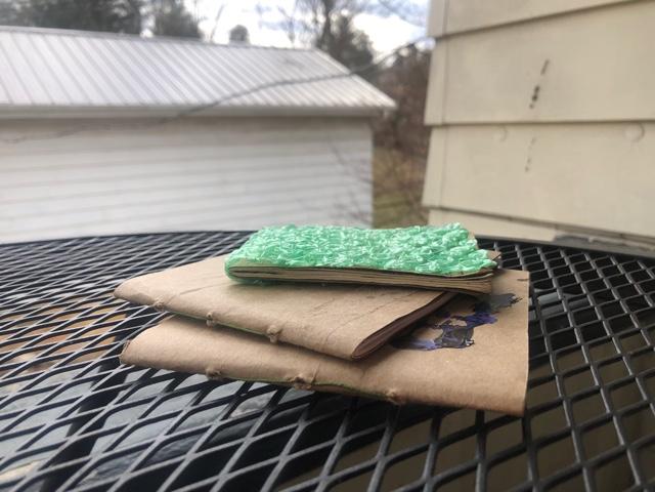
the green textured cover depth from viewpoint (inches): 11.5
the green textured cover tip-to-tip length (inches): 3.7
